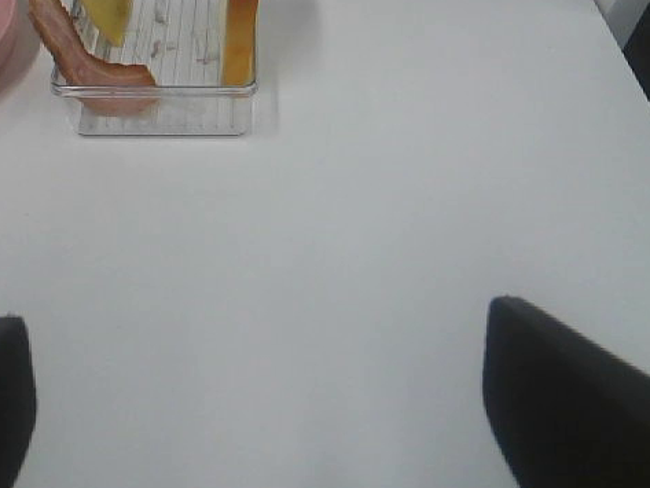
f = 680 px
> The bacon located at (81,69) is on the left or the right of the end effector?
Left
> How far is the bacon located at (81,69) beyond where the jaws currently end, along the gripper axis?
34.8 cm
